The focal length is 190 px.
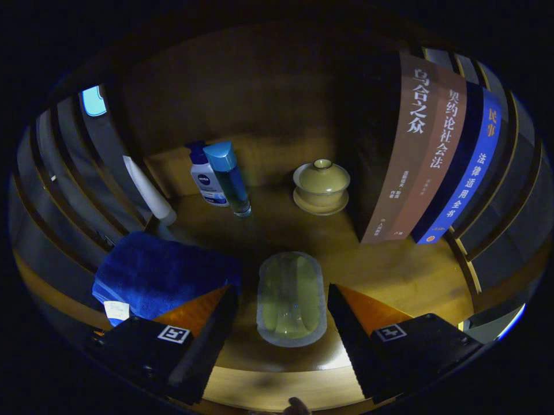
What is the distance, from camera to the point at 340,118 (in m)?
0.246

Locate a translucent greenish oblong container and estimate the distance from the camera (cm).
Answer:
[292,300], 18.0 cm

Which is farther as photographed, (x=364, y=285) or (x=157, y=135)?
(x=157, y=135)

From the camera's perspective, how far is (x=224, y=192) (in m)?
0.269

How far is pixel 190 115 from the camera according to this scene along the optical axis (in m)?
0.240

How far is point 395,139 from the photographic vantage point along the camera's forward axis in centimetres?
11.9

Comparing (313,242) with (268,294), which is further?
(313,242)

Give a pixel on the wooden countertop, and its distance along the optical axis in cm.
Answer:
[400, 271], 19.2 cm

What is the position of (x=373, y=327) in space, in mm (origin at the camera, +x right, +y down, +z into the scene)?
(49, 70, 68)

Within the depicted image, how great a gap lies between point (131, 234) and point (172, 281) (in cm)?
10.8

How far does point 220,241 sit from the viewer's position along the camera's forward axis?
0.271 m

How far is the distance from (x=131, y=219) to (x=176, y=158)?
5.93 inches

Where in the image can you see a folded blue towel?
(158, 274)

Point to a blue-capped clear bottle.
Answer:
(231, 179)

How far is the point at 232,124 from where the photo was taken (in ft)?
0.849

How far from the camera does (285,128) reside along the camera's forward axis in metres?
0.265

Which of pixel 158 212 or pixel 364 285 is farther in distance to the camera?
pixel 158 212

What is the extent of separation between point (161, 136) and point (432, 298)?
49.8 cm

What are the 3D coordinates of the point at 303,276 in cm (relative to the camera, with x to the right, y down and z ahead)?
(3.0, 9.1, 20.4)

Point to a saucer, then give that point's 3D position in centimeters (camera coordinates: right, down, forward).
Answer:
(322, 210), at (6.8, 0.5, 27.4)

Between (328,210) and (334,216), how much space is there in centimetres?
1.7

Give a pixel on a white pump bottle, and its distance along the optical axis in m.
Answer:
(206, 176), 0.271 m

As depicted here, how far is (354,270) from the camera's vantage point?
20.9 centimetres
